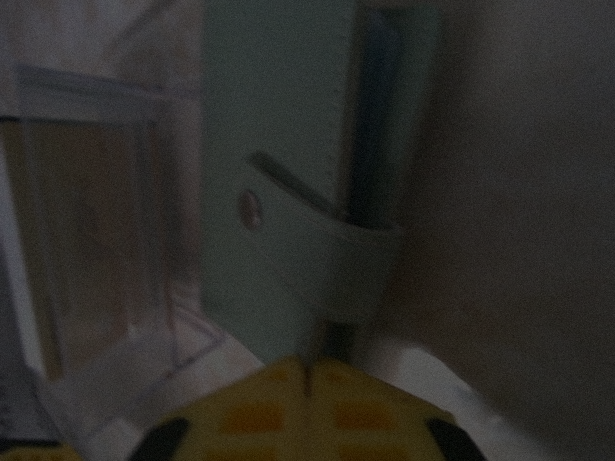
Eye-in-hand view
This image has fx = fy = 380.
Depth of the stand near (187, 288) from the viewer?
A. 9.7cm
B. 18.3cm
B. 18.3cm
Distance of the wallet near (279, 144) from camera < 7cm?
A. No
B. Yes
A. No
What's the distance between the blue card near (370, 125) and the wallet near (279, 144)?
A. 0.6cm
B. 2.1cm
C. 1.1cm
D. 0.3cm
B. 2.1cm
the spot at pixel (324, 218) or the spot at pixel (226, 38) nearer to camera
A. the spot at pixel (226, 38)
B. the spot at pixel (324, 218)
B. the spot at pixel (324, 218)
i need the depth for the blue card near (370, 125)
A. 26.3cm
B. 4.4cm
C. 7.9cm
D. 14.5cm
C. 7.9cm
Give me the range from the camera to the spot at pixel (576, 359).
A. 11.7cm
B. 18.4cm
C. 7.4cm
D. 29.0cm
C. 7.4cm
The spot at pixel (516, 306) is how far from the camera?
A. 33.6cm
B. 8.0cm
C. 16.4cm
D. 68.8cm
B. 8.0cm
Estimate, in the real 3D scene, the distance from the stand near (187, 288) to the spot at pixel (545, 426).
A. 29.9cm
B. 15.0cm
B. 15.0cm
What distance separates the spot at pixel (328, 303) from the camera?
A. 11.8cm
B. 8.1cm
B. 8.1cm
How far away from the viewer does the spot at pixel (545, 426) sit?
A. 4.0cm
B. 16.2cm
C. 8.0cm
C. 8.0cm
